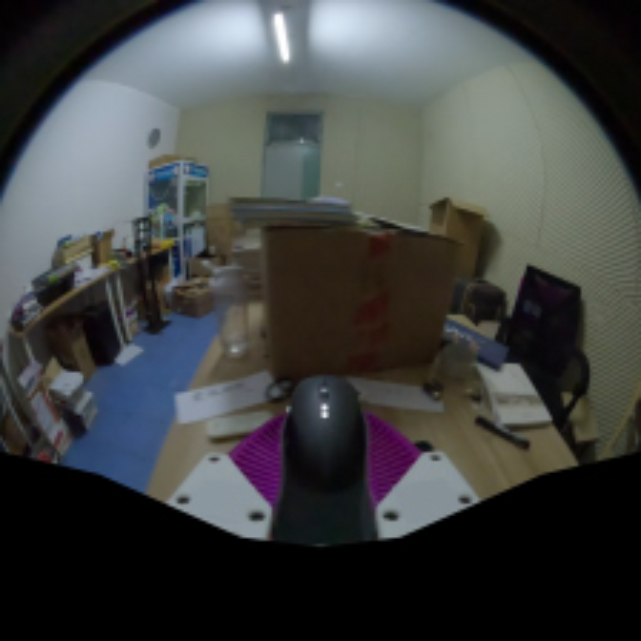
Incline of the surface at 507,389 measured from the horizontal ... 1°
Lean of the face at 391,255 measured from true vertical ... 1°
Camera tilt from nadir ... 65°
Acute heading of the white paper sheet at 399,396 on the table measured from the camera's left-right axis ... 15°
